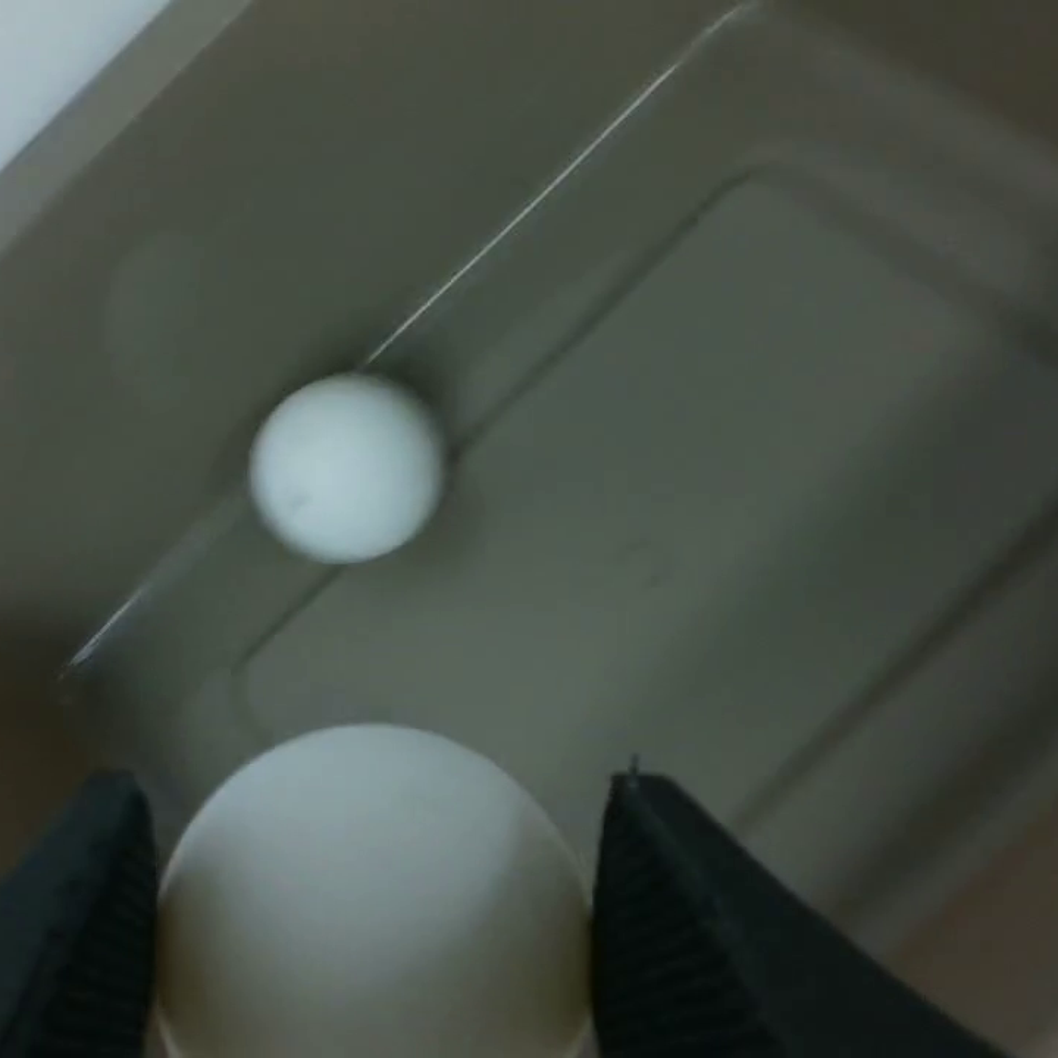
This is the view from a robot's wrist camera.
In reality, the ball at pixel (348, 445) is 0.04 m wide.
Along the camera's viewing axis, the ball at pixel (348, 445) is 0.27 m out.
